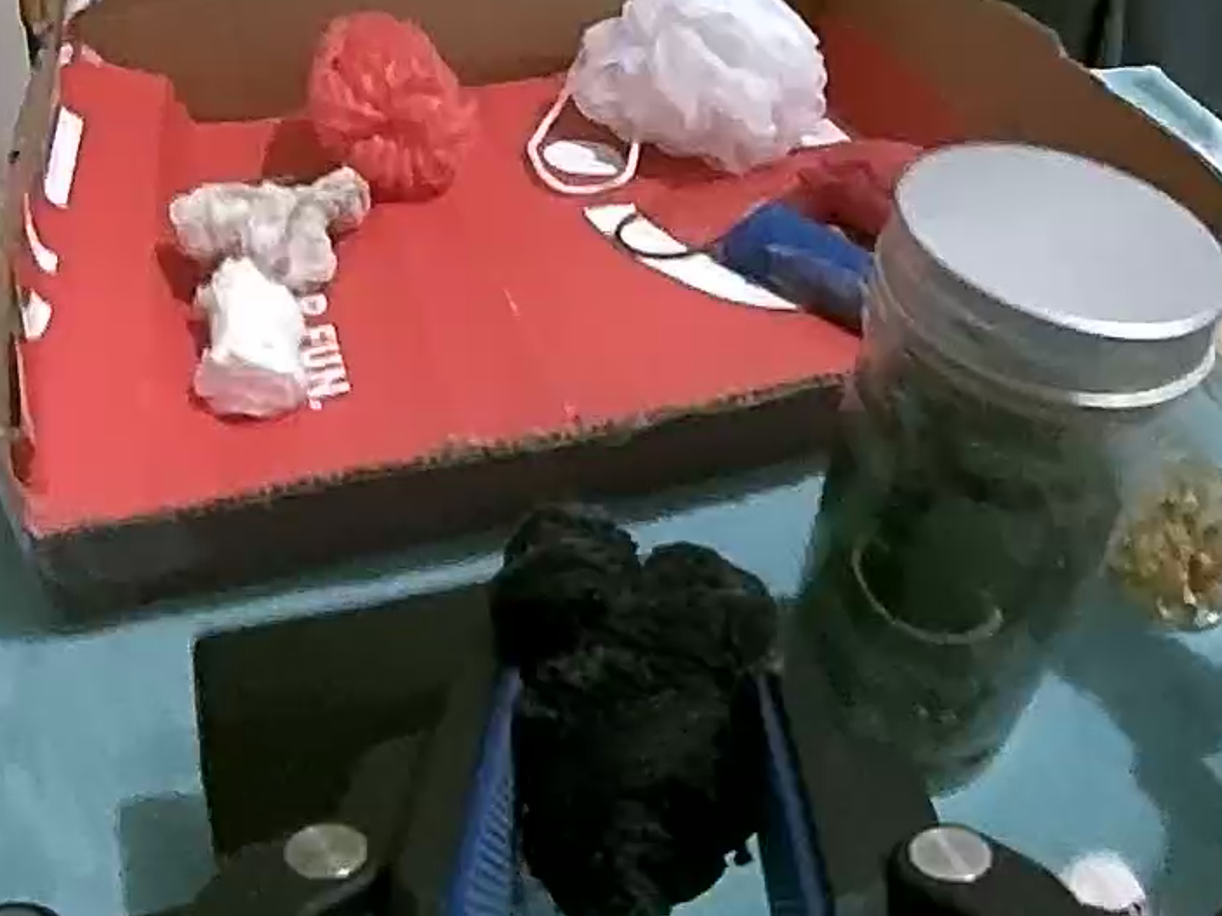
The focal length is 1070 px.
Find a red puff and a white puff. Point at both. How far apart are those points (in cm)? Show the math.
Red puff: at (393, 105), depth ≈ 35.5 cm
White puff: at (711, 66), depth ≈ 38.1 cm
Difference across the image ≈ 11.4 cm
Depth difference = 38.1 - 35.5 = 2.6 cm
Straight-line distance = √(difference across the image² + depth difference²) = √(11.4² + 2.6²) = 11.7 cm
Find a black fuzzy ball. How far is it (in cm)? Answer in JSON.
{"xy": [633, 710], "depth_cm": 9.4}
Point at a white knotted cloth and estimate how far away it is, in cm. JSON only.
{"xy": [259, 292], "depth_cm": 29.4}
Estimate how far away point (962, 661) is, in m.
0.180
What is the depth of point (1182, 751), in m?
0.222
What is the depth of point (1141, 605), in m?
0.257
